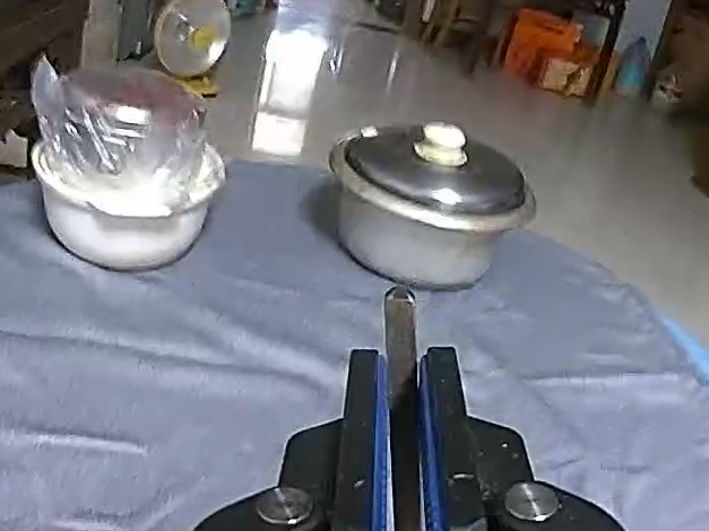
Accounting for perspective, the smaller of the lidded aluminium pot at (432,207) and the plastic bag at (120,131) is the plastic bag.
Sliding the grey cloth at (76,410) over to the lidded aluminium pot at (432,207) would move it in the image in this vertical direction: up.
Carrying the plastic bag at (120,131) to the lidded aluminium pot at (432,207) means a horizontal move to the right in the frame.
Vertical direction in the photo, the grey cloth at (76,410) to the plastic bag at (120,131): up.
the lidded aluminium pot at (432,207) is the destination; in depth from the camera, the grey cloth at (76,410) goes farther
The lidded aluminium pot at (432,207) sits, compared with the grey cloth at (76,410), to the right in the photo.
